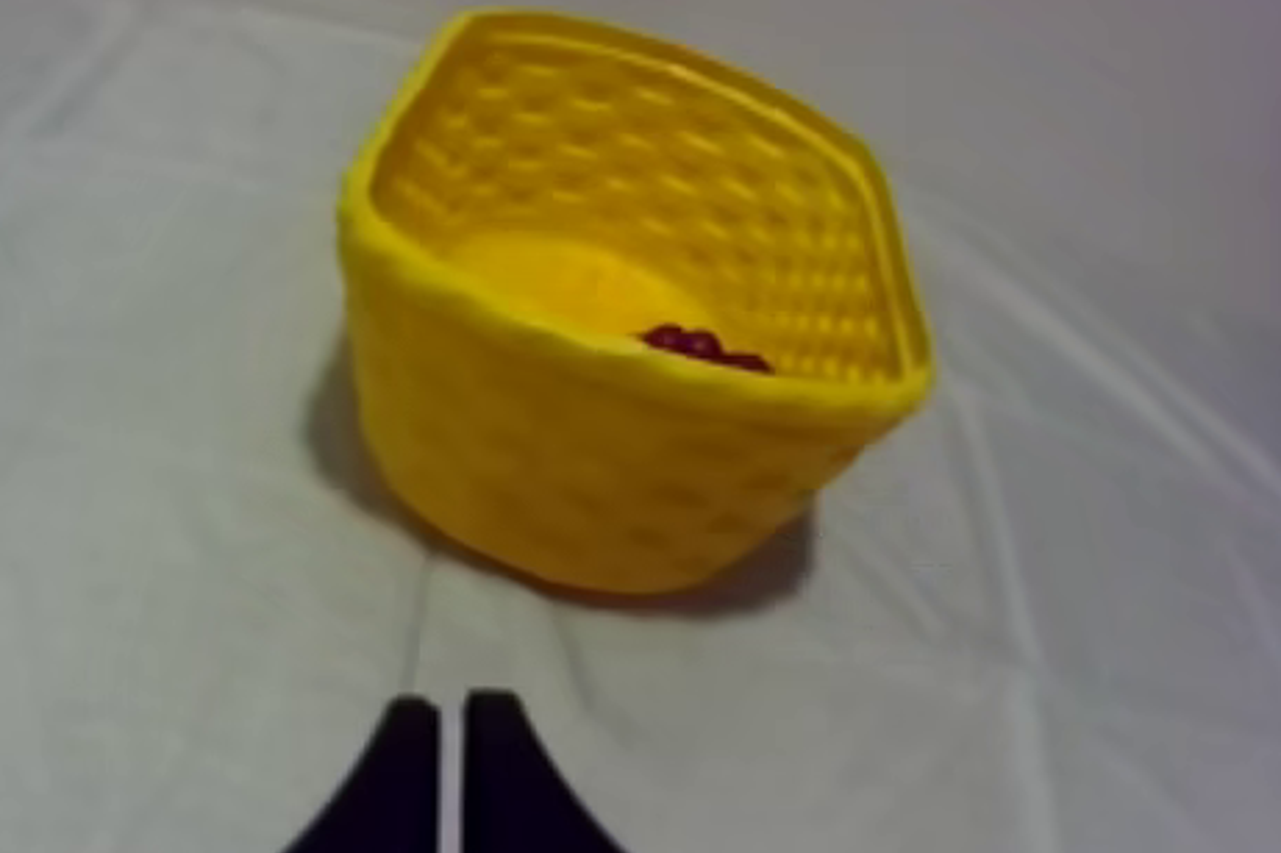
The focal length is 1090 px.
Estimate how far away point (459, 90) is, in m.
0.40
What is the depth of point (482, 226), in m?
0.45
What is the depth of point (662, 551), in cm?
32.0
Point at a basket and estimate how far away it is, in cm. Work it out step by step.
Pixel: (643, 429)
Edges: (347, 170), (862, 451)
Apparent span = √((862 - 347)² + (451 - 170)²) = 587 px
Physical span ≈ 16.2 cm
Depth = focal length · physical span / apparent span = 1090 · 16.2 / 587 = 30.1 cm
